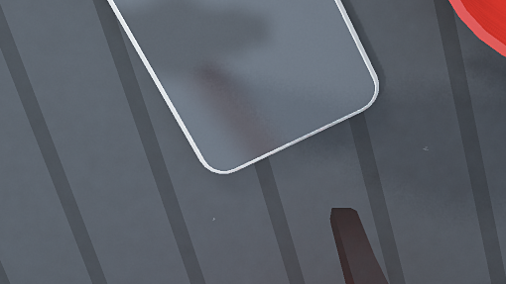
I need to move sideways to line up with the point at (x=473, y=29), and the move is 104 mm right.
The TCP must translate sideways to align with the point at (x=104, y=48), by 19 mm left.
